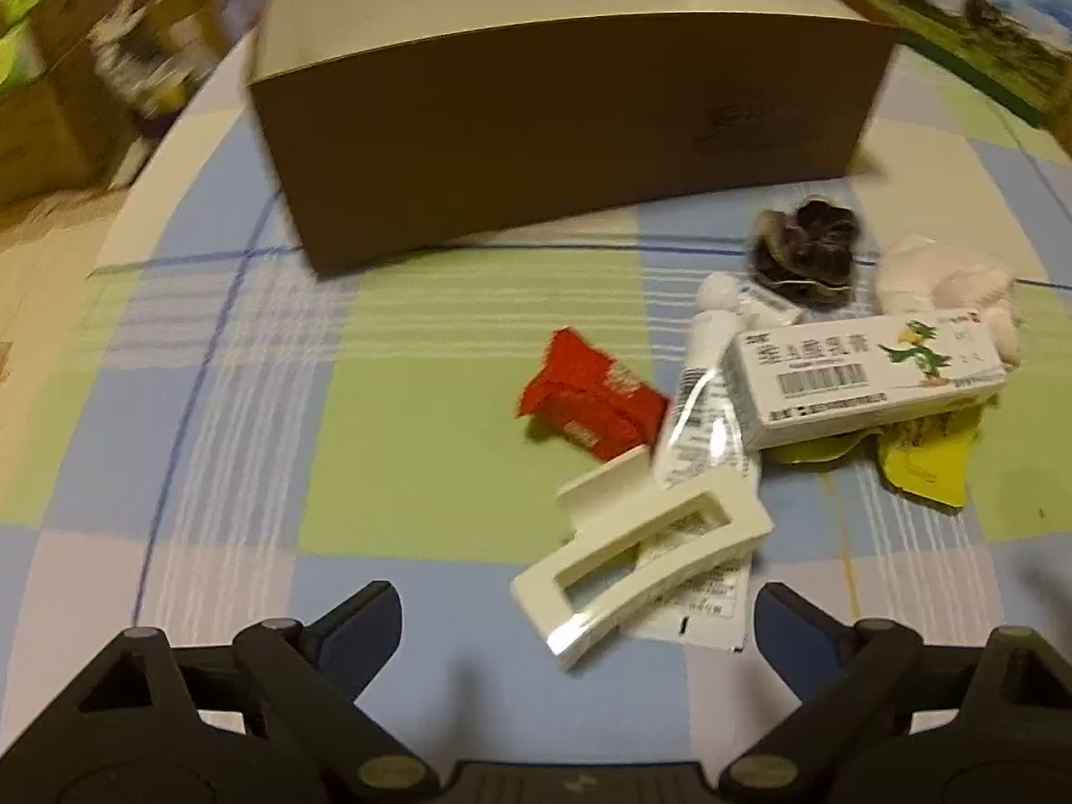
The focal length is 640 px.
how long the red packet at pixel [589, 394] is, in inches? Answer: Roughly 2.1 in
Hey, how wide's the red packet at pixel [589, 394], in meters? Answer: Roughly 0.036 m
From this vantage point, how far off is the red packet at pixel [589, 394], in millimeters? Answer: Roughly 240 mm
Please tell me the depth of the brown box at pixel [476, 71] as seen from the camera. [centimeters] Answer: Roughly 23.3 cm
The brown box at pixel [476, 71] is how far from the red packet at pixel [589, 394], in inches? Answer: Roughly 5.7 in
